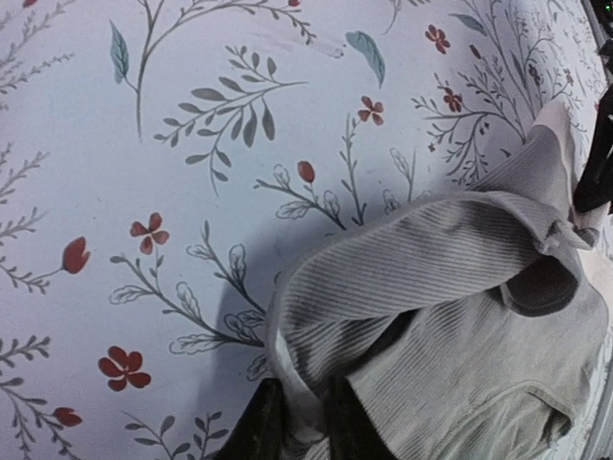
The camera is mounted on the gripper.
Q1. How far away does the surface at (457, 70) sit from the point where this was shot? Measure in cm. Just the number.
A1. 14.1

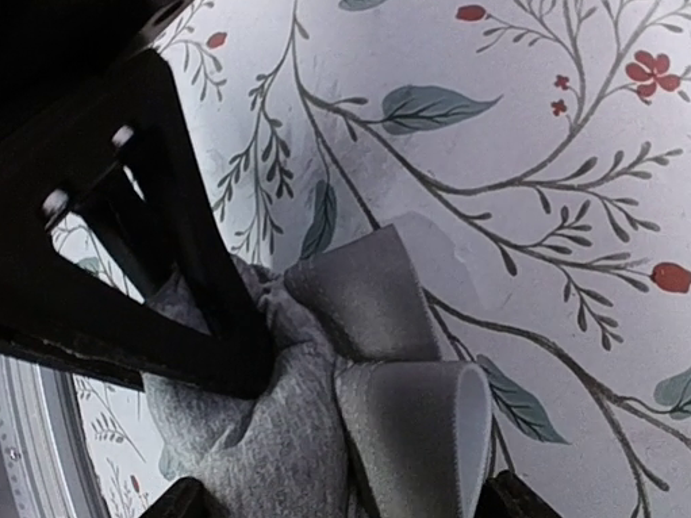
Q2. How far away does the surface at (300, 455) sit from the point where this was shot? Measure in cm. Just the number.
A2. 8.8

